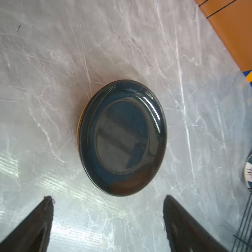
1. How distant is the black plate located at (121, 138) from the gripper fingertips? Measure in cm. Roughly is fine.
12
